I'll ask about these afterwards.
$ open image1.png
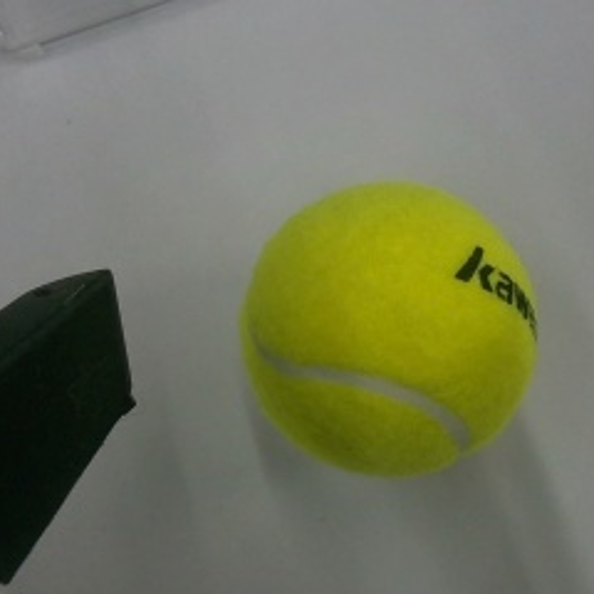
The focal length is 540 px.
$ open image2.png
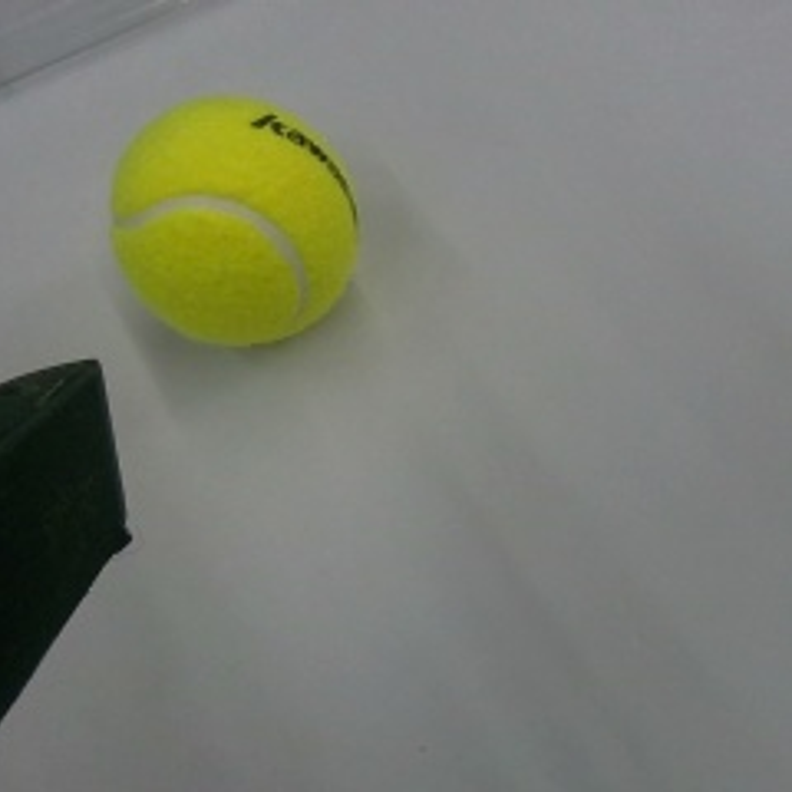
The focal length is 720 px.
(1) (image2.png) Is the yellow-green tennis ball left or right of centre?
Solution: Left
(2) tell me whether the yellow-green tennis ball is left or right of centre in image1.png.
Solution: Right
